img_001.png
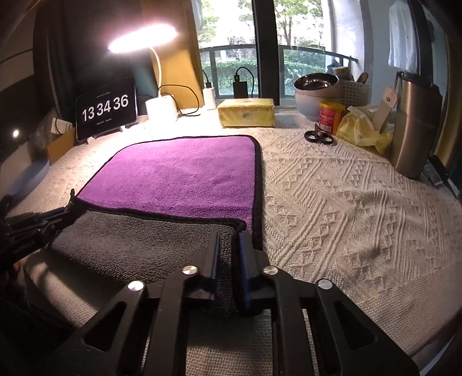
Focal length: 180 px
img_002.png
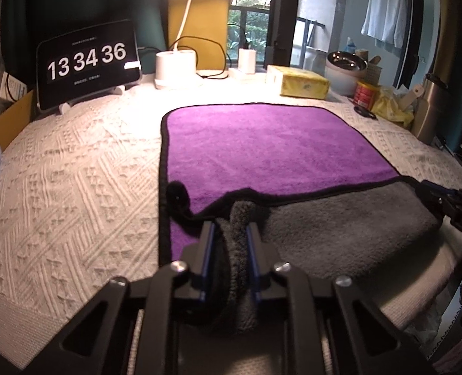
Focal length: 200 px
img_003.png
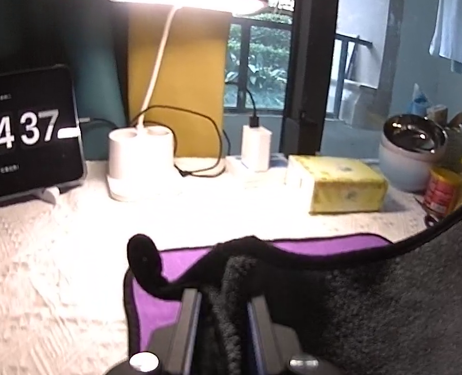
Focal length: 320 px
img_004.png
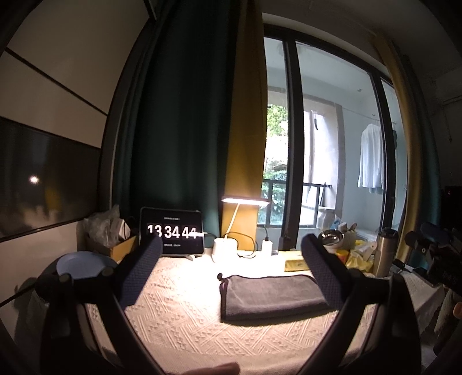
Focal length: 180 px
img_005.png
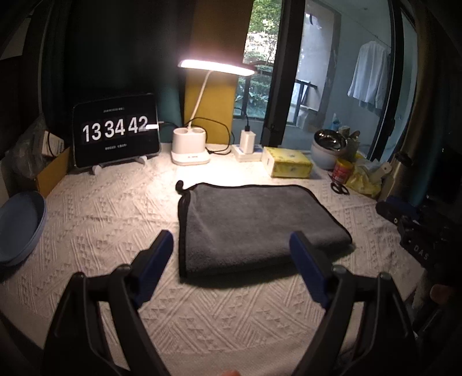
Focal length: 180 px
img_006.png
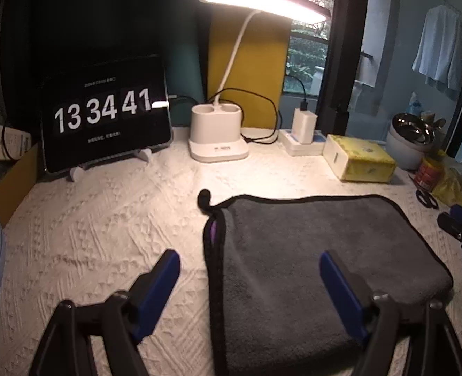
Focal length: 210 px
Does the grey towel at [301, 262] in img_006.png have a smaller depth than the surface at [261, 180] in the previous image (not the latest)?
yes
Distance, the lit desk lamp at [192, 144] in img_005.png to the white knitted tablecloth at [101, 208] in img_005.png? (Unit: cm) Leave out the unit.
28.6
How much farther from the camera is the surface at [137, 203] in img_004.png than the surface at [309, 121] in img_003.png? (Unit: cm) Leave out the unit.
20.0
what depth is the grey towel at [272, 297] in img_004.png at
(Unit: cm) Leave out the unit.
38.3
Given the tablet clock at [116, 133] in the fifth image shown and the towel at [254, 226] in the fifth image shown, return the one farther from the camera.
tablet clock
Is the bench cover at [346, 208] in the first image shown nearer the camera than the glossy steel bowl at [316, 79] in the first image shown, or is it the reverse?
bench cover
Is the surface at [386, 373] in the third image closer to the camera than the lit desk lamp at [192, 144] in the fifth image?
yes
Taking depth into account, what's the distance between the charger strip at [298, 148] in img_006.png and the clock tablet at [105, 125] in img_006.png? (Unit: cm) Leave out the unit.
35.2
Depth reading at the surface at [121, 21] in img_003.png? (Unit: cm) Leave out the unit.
39.3
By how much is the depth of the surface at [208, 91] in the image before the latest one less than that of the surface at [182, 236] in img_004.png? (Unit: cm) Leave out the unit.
22.0
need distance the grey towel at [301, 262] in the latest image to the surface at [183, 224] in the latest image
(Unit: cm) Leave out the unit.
13.6
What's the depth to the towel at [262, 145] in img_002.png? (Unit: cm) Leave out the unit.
21.9
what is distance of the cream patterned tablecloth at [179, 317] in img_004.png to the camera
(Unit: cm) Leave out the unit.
28.6
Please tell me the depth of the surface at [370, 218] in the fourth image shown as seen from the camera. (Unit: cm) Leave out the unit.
196.4
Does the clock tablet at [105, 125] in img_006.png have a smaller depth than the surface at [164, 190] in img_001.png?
no
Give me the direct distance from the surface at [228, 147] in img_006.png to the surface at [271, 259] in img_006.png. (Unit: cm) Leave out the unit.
22.9
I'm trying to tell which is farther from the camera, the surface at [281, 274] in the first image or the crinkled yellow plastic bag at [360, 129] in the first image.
crinkled yellow plastic bag at [360, 129] in the first image
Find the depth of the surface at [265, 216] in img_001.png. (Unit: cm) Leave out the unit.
16.8
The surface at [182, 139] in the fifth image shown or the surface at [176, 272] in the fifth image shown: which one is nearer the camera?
surface at [176, 272] in the fifth image shown
